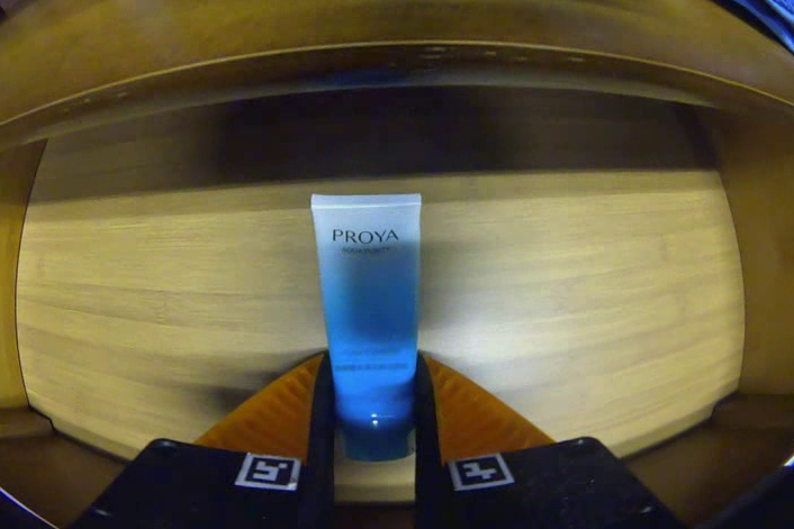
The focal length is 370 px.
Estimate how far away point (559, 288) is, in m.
0.151
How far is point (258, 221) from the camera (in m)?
0.166
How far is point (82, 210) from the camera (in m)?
0.172
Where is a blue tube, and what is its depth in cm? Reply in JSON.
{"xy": [367, 224], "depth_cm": 11.0}
